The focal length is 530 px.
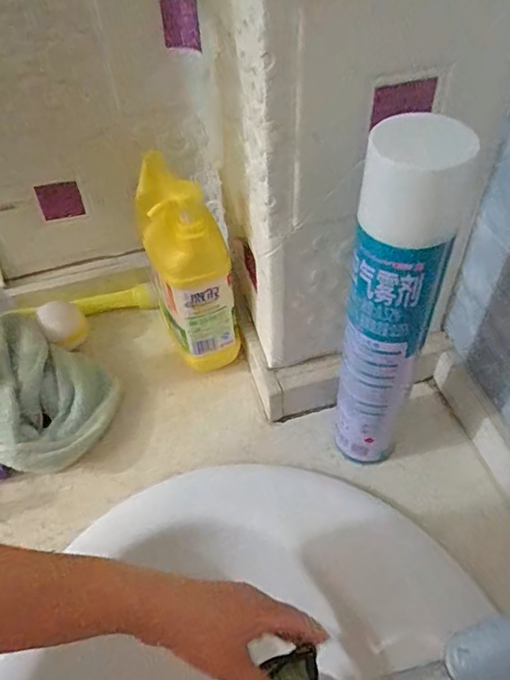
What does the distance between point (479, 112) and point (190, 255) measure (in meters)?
0.26

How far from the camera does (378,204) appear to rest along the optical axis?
1.045ft

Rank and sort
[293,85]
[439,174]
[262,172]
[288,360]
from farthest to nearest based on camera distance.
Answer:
[288,360], [262,172], [293,85], [439,174]

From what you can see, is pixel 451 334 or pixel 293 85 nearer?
pixel 293 85

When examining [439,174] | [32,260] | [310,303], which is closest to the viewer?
[439,174]

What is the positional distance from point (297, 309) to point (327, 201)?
12.1cm

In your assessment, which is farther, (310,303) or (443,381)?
(443,381)

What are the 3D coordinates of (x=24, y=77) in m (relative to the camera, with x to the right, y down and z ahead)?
(-0.213, -0.242, 0.489)

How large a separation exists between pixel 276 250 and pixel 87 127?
0.879ft

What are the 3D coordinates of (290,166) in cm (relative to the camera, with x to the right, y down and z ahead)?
(2.6, -12.6, 38.5)

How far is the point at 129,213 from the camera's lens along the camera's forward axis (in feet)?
2.15

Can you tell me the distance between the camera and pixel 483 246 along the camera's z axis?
18.98 inches

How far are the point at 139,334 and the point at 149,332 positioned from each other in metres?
0.01

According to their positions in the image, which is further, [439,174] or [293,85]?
[293,85]

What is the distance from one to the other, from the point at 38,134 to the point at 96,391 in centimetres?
27.7

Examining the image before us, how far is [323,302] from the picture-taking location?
1.658ft

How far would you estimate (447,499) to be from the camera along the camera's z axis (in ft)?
1.69

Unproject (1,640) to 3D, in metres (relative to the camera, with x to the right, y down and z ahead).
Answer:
(-0.147, 0.173, 0.306)

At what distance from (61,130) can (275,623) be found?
502 millimetres

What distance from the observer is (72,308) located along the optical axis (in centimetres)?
66.4

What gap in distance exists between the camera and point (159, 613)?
0.33 metres

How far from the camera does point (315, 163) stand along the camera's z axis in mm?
392

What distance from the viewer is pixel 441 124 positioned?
0.31 m
